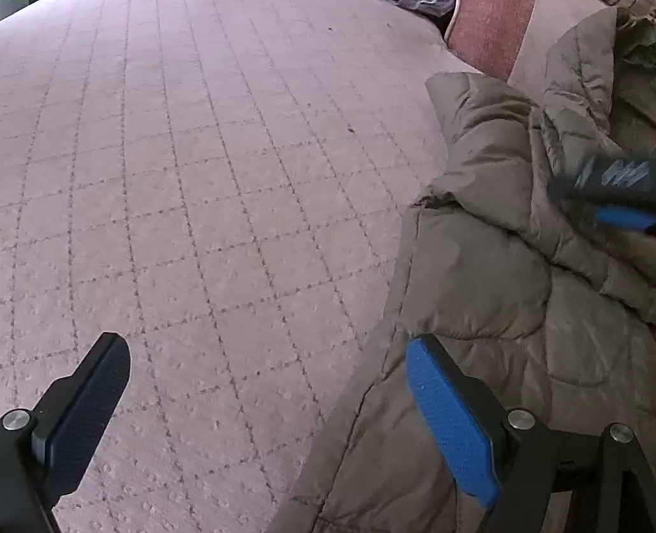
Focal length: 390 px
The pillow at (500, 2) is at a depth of 449mm.
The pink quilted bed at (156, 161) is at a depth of 230mm.
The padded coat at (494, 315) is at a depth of 192mm.
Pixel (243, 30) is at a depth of 357mm.
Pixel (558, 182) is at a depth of 226mm.
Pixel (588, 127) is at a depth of 254mm.
